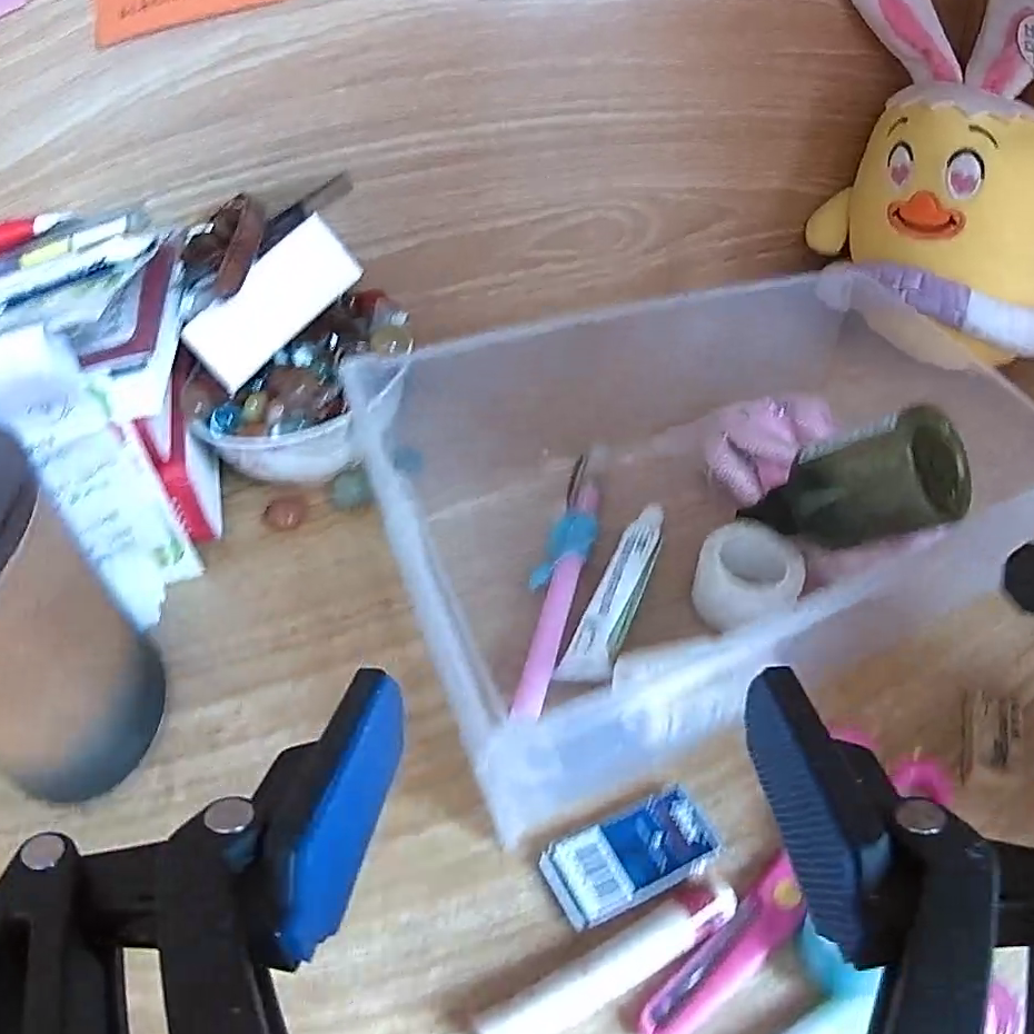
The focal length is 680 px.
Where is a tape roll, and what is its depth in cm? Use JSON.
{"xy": [751, 574], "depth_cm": 24.8}
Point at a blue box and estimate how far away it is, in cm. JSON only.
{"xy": [632, 849], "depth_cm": 18.9}
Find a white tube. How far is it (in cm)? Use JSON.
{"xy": [620, 585], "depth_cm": 24.6}
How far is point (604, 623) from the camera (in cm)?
23.4
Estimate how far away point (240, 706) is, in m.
0.225
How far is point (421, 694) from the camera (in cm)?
23.3
